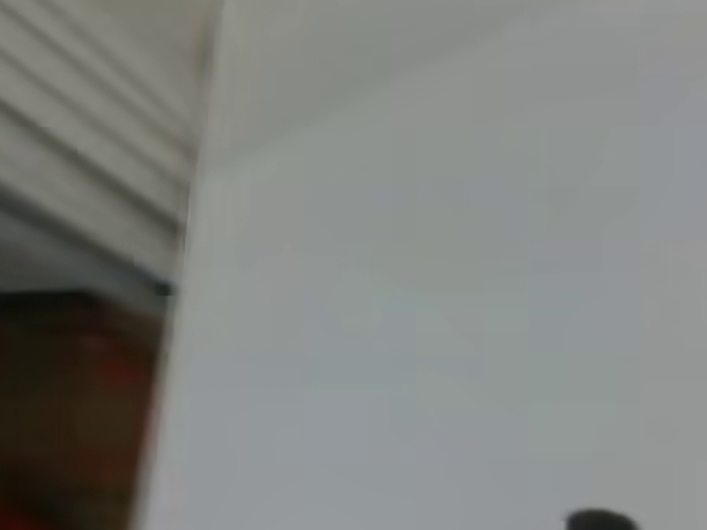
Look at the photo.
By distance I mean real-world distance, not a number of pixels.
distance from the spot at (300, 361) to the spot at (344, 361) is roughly 3 centimeters
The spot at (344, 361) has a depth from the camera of 63 centimeters.
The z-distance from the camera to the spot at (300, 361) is 64 centimeters.
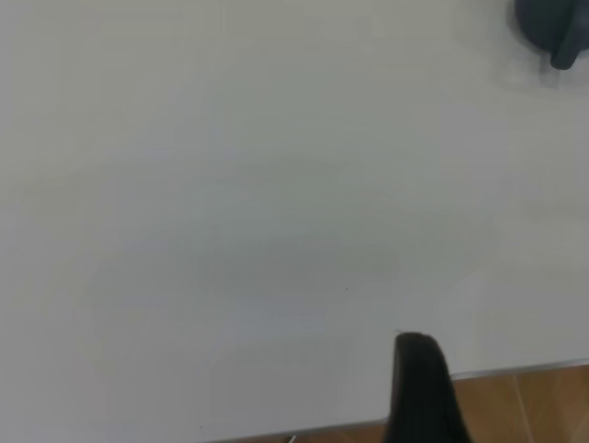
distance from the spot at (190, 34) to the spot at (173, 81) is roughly 5 centimeters
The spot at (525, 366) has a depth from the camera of 44 centimeters.
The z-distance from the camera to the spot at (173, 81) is 55 centimeters.
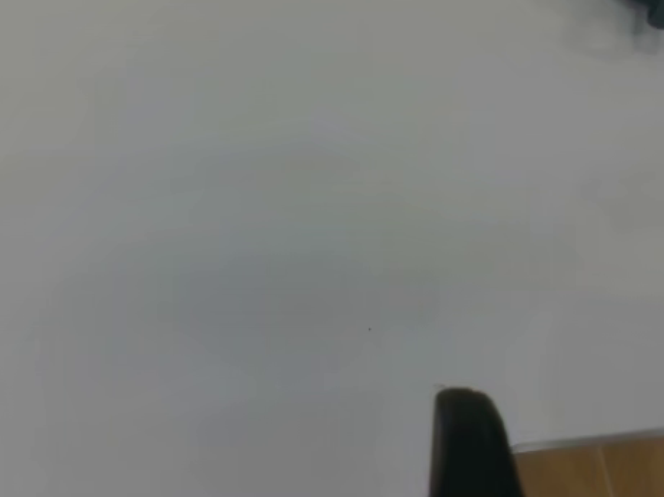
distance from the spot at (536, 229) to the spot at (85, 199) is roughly 25 centimeters
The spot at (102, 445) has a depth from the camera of 44 centimeters.
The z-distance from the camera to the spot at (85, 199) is 50 centimeters.
